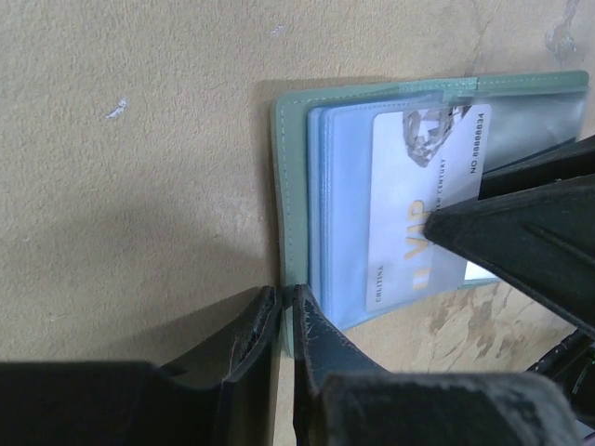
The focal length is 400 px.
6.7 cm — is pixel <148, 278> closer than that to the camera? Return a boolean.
False
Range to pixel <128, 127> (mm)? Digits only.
110
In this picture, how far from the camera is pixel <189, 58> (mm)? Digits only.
114
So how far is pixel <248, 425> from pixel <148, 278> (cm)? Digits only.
6.7
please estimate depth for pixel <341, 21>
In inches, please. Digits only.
5.4
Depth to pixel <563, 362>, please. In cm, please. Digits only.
34.1
